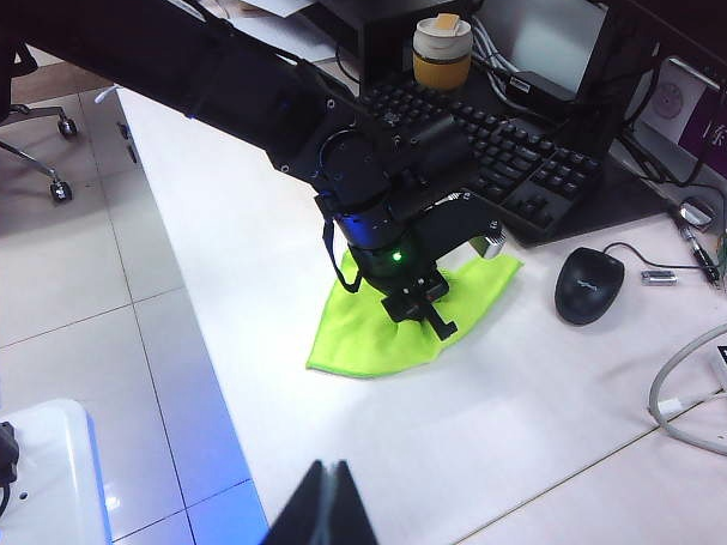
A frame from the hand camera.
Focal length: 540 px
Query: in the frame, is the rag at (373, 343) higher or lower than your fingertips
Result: higher
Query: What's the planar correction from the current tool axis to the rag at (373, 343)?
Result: left 0.2 inches, down 10.8 inches
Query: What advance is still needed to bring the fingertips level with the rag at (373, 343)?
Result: 13.9 inches
